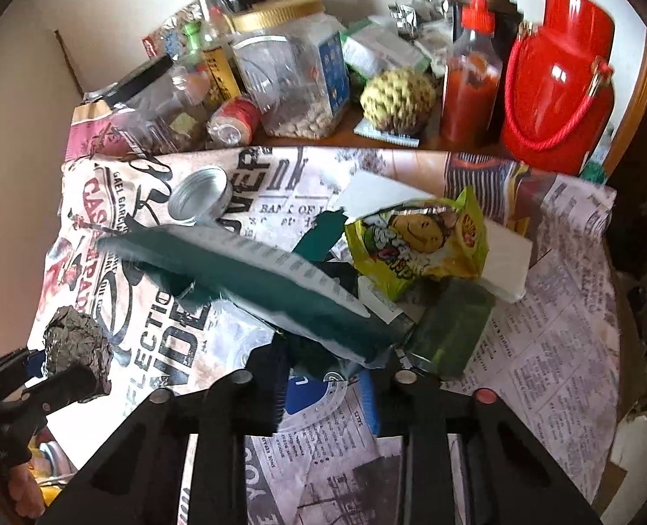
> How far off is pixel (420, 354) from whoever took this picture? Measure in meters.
0.125 m.
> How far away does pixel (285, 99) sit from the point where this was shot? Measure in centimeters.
It's roughly 23.2 cm from the lens.
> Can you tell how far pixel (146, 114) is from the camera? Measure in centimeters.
21.5 cm.
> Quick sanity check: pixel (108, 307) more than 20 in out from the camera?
no
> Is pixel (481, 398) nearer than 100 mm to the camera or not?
yes
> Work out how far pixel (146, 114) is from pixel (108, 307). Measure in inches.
I get 8.6 in.
